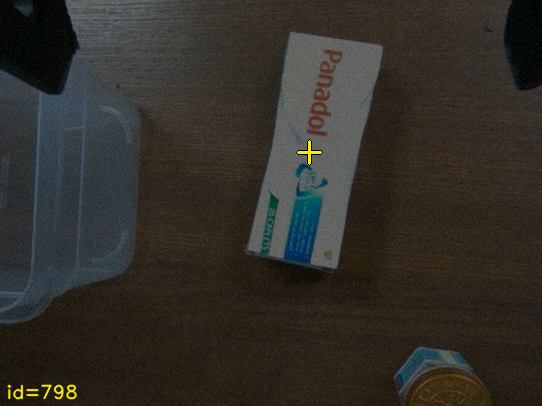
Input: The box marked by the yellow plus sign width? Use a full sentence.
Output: The estimated width of the box marked by the yellow plus sign is 4.5 cm.
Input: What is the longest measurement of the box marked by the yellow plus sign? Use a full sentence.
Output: From one end to the other, the box marked by the yellow plus sign is roughly 11.9 cm.
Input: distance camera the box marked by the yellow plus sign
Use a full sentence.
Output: Judging by eye, the box marked by the yellow plus sign is 23.4 cm from the camera.
